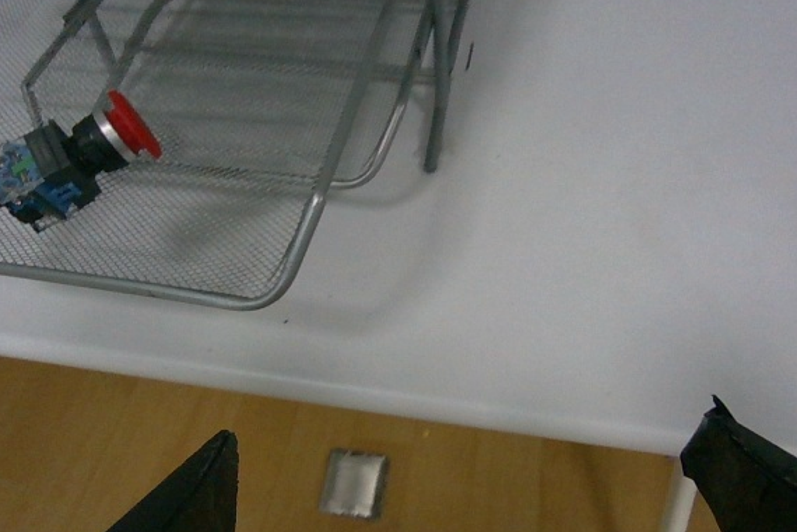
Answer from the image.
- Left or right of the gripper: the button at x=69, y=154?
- left
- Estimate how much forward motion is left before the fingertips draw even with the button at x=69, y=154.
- approx. 20.3 centimetres
